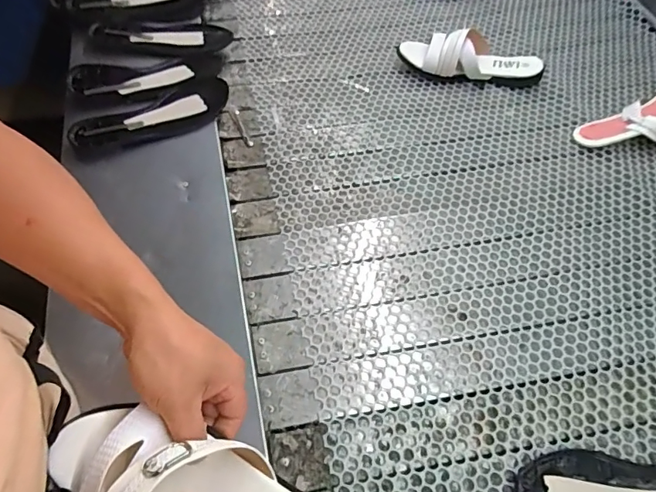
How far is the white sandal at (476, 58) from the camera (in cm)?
83.5
